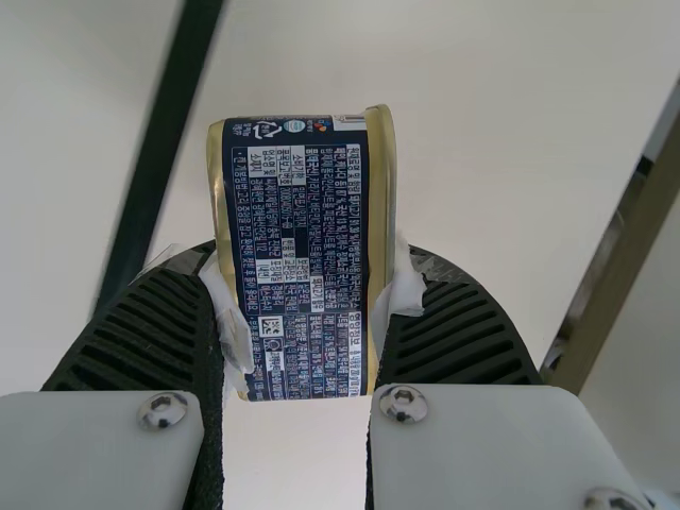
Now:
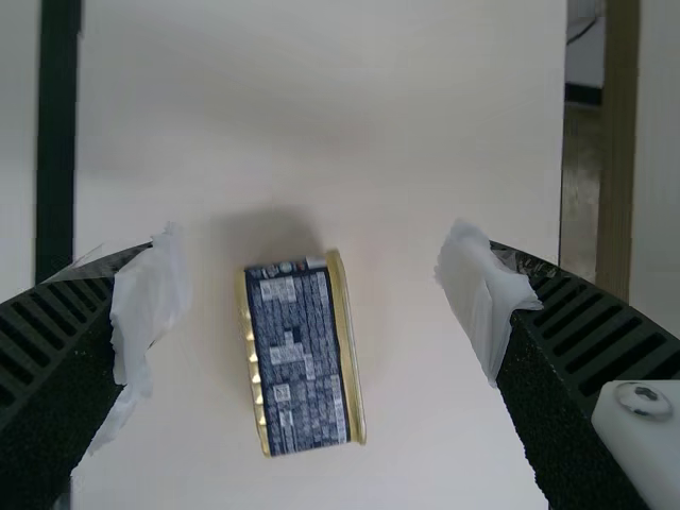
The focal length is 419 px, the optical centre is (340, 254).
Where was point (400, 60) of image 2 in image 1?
[506, 122]
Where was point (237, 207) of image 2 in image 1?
hidden
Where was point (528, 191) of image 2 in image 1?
[557, 269]
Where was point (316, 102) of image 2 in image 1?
[423, 140]
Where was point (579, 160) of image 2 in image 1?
[604, 253]
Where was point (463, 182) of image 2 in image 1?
[512, 248]
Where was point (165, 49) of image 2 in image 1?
[306, 42]
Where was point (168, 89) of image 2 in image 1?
[296, 85]
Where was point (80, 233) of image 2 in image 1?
[169, 204]
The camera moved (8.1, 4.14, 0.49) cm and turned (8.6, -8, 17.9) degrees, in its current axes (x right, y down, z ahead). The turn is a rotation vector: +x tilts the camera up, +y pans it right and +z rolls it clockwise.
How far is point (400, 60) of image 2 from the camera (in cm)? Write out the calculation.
In image 1: (506, 122)
Lens distortion: small
Without the rotation = (506, 122) rotated by (-8.6, 8, -17.9) degrees = (527, 128)
Parallax in x = 527 - 400 = 127 px
Pixels from centre = 527 - 340 = 187 px
Depth = (focal length × move right - pixels from centre × move ahead) / parallax = (419 × 8.1 - 187 × 0.49) / 127 = (3393.9 - 91.63) / 127 = 3302.27 / 127 = 26.0 cm
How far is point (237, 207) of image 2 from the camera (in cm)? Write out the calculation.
In image 1: hidden, so can't triangulate
Depth by eye ≈ 23.6 cm
